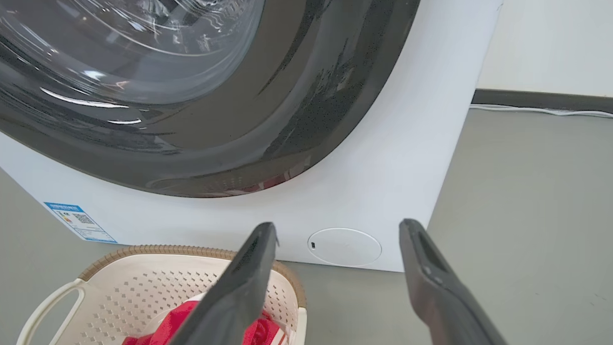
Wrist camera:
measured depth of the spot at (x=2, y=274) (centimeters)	55.8
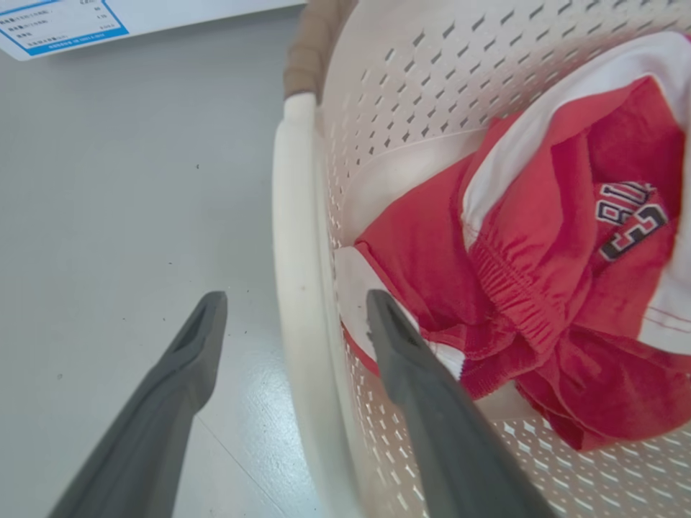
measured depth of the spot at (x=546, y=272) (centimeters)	16.4
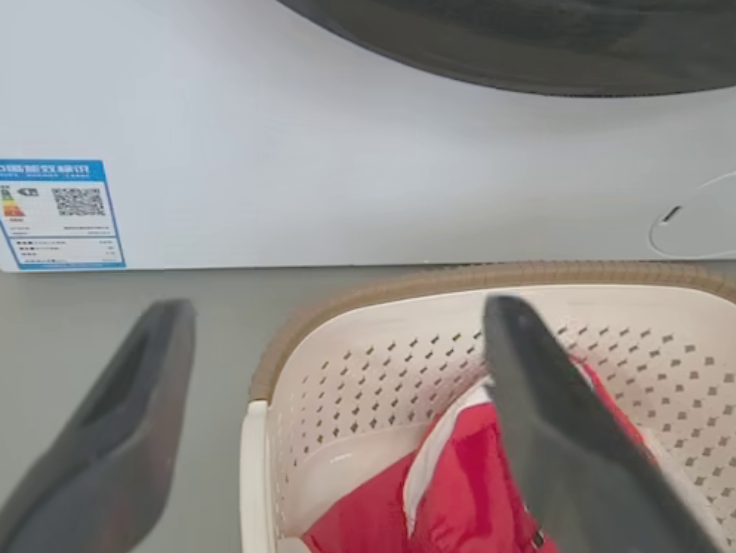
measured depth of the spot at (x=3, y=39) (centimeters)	30.7
